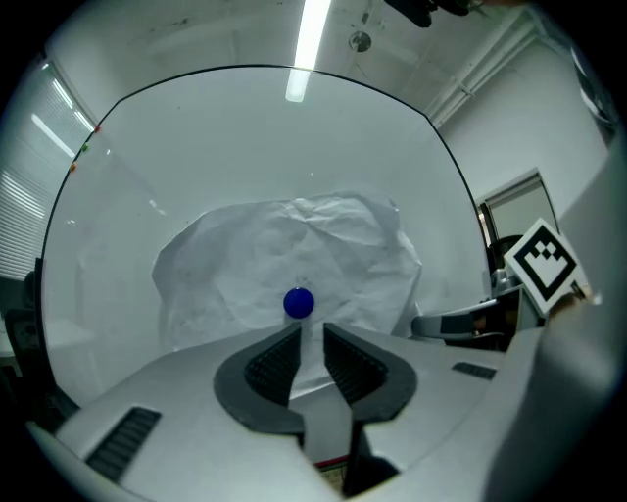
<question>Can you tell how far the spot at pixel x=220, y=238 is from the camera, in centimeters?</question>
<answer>13.7 centimeters</answer>
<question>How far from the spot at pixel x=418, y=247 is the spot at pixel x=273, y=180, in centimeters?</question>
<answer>22.4 centimeters</answer>
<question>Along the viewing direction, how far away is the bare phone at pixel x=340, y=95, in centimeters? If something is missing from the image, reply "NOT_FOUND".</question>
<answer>NOT_FOUND</answer>
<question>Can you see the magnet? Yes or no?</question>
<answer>Yes</answer>
